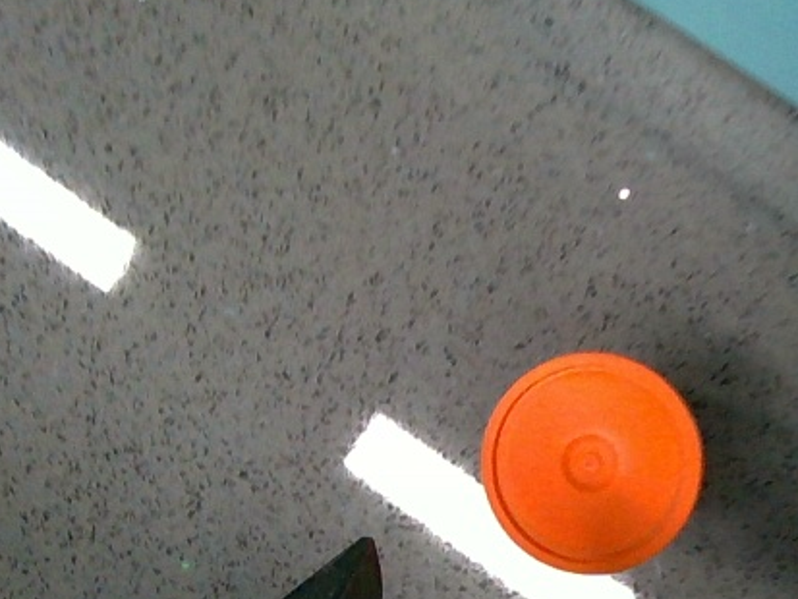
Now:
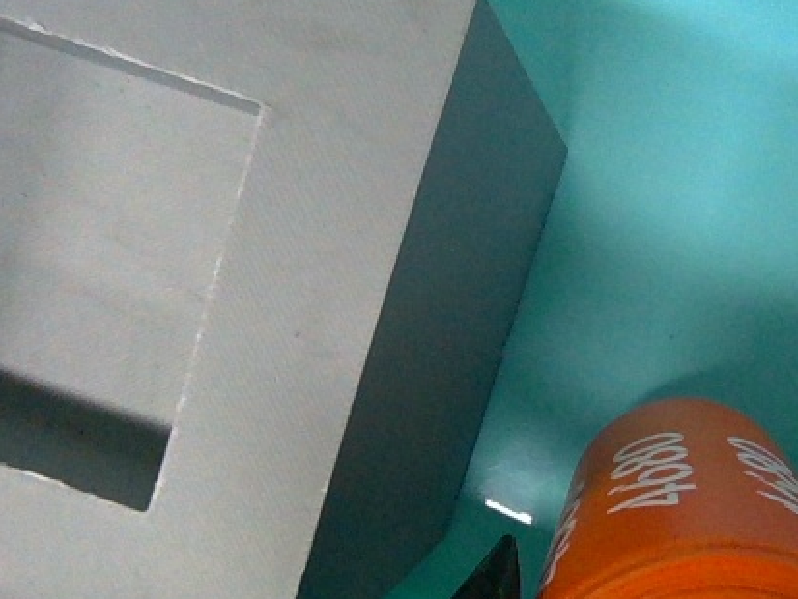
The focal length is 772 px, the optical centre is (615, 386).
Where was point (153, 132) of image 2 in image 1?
out of view
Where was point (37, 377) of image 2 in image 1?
out of view
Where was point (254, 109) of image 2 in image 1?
out of view
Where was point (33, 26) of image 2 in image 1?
out of view
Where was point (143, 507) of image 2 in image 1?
out of view
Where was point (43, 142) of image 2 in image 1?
out of view
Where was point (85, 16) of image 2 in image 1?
out of view
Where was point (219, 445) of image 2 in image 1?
out of view
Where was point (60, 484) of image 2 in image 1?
out of view
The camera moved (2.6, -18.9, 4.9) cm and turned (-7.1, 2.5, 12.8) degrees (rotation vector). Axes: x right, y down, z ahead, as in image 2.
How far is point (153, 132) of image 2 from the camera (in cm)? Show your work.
In image 1: out of view, so can't triangulate
Depth ≈ 9.7 cm
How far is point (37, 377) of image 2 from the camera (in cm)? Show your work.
In image 1: out of view, so can't triangulate
Depth ≈ 10.1 cm
